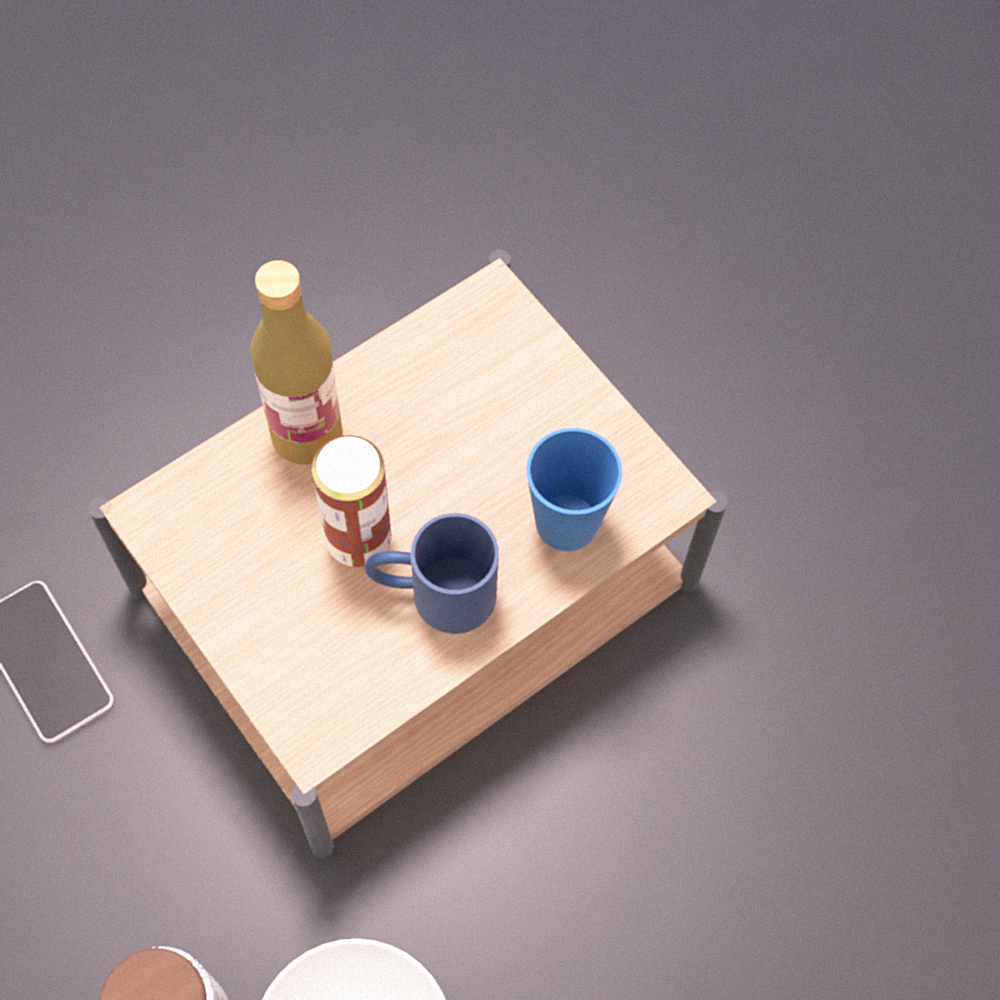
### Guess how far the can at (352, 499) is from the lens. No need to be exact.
approx. 1.1 metres

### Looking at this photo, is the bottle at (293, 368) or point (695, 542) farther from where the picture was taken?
point (695, 542)

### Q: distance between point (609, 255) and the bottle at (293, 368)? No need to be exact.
approx. 0.5 metres

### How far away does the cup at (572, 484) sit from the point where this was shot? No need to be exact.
approx. 1.3 metres

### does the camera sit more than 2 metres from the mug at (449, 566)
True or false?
false

